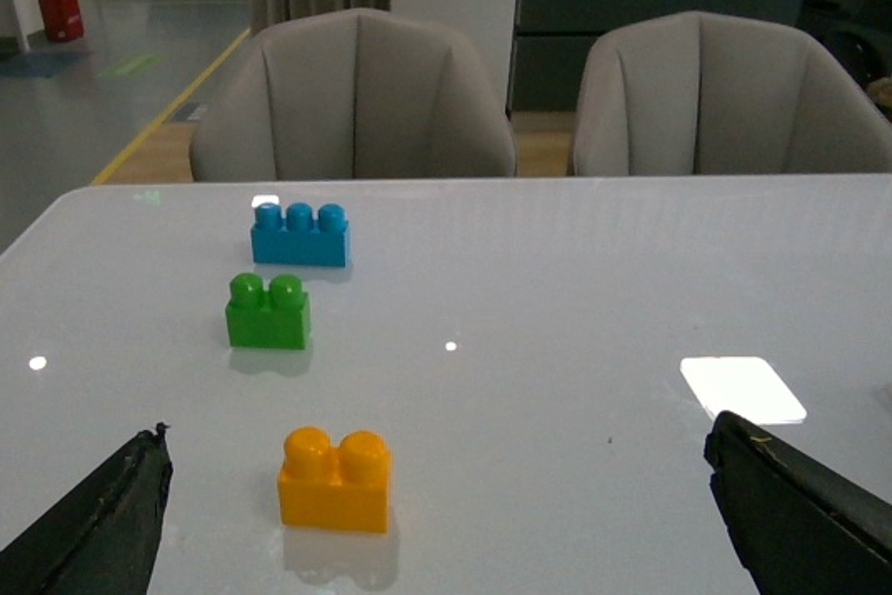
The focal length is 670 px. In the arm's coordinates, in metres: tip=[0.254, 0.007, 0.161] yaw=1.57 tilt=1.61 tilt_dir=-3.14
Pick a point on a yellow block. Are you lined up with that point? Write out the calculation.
Yellow block: at (335, 479)
Going straight down, the gripper lands: below the picture
Offset right in the picture: about -0.014 m
Offset up in the picture: about 0.201 m
Picture right, in the arm's axes = (cos(yaw), sin(yaw)) = (cos(1.57), sin(1.57)) = (0.001, 1.000)
Picture up, in the arm's axes = (-sin(yaw), cos(yaw)) = (-1.000, 0.001)
Move = offset right * picture right + offset up * picture up = -0.014 * (0.001, 1.000) + 0.201 * (-1.000, 0.001) = (-0.201, -0.014) m
Goal = tip + move = (0.254, 0.007) + (-0.201, -0.014) = (0.053, -0.007) m
Distance to move = sqrt((-0.201)^2 + (-0.014)^2) = 0.201 m
Lined up (within 0.02 m)? 0.201 >= 0.02, so no
